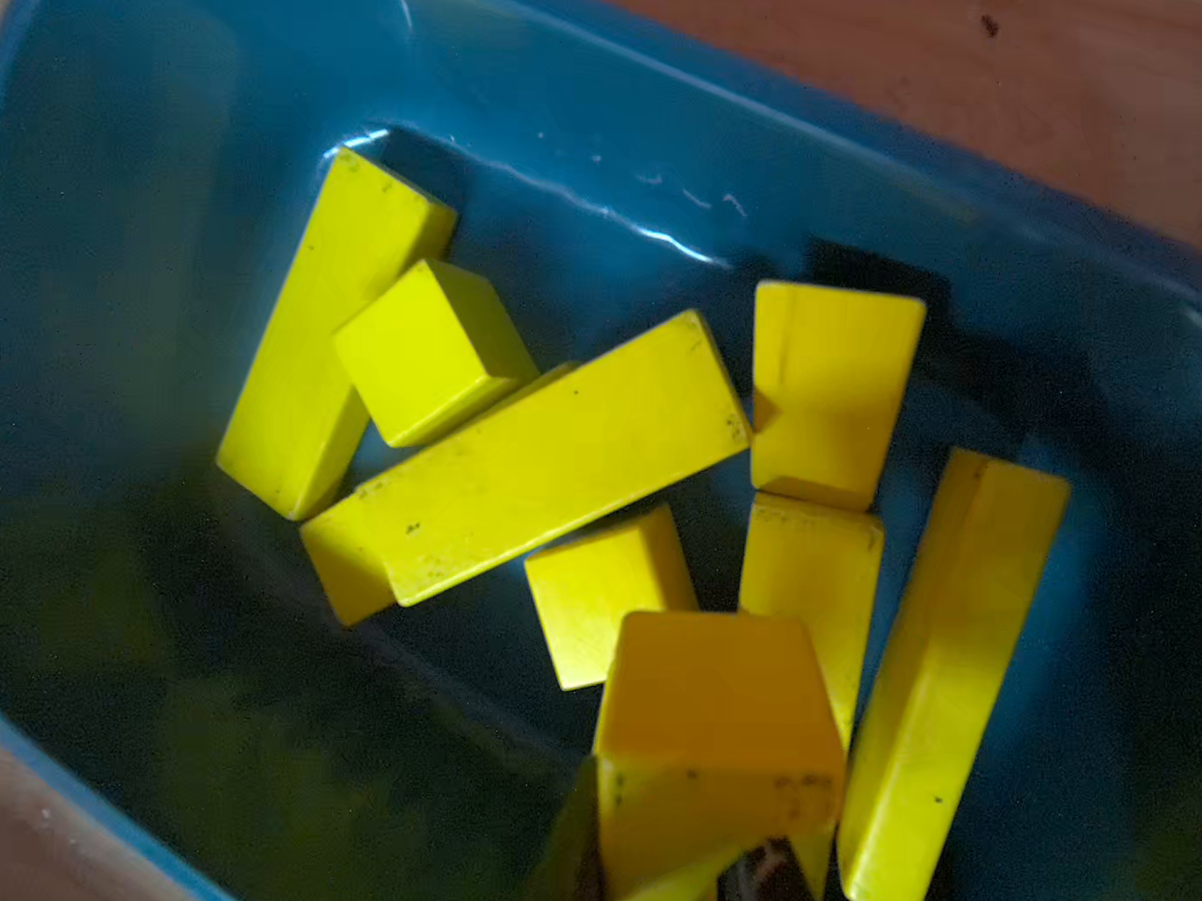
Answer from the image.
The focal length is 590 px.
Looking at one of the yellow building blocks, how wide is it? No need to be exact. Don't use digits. thirty-two millimetres
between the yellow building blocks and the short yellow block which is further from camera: the yellow building blocks
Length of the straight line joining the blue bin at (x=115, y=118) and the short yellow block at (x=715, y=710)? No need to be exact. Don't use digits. one hundred sixty-eight millimetres
